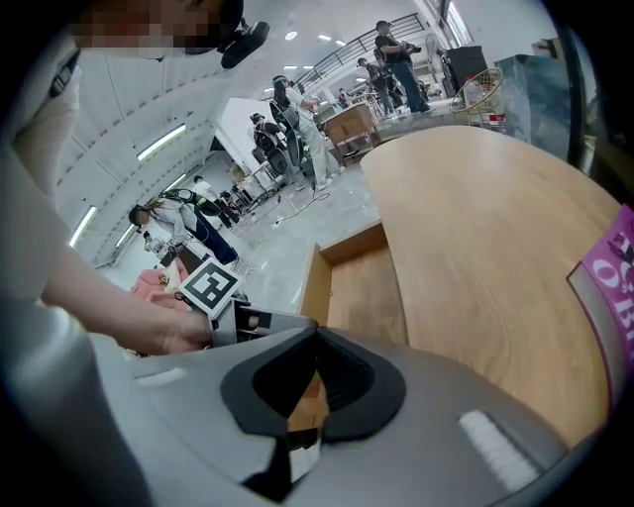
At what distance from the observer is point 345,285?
1.154ft

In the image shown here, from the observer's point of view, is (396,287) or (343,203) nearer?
(396,287)

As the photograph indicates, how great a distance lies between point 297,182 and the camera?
2535 mm

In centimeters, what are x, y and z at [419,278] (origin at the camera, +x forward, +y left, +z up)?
(14.3, -11.1, -2.7)

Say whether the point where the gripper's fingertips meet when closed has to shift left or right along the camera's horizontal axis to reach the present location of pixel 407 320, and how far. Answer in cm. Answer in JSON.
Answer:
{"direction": "right", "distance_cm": 9.4}

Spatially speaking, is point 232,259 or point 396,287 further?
point 232,259

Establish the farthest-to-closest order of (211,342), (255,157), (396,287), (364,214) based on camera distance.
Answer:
1. (255,157)
2. (364,214)
3. (396,287)
4. (211,342)

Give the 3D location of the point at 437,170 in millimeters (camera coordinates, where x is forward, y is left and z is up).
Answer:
(244, -257, 178)

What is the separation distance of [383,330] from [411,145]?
1.912 feet

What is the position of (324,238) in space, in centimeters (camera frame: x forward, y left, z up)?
(114.1, -5.6, 12.2)

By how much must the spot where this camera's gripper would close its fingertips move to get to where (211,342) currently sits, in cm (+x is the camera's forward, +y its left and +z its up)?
(3.9, 12.2, -5.5)

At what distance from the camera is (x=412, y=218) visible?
0.204 metres

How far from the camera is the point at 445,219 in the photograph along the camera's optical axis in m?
0.169

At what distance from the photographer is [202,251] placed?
2.141m

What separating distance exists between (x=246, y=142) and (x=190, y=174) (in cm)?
277.9

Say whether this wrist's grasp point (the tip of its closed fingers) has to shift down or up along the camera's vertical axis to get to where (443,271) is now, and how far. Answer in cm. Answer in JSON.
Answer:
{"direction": "up", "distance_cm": 3.4}

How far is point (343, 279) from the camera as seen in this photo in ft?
1.198

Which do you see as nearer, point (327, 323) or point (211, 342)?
point (211, 342)

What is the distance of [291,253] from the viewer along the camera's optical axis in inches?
49.26

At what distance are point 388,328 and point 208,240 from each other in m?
1.917

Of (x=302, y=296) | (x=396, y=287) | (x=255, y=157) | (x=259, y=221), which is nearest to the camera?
(x=396, y=287)

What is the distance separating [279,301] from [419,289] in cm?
91.3

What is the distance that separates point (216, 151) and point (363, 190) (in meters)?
6.105

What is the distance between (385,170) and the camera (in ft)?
1.173

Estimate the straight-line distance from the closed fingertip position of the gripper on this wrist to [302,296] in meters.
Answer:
0.209

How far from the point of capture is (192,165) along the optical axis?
4137mm

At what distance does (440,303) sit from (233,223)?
453.7 centimetres
